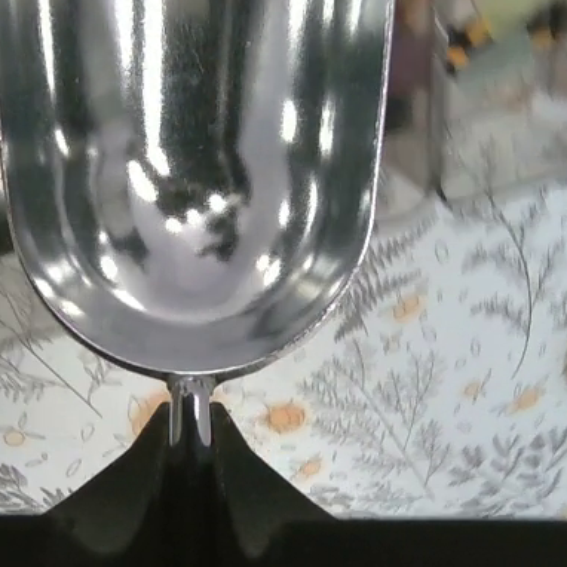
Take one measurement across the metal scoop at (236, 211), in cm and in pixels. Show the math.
Actual size ≈ 8.0 cm
Edges: (11, 211), (371, 211)
Size in the image = 371 - 11 = 360 px
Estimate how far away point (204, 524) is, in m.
0.106
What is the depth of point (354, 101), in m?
0.118
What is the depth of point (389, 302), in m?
0.270
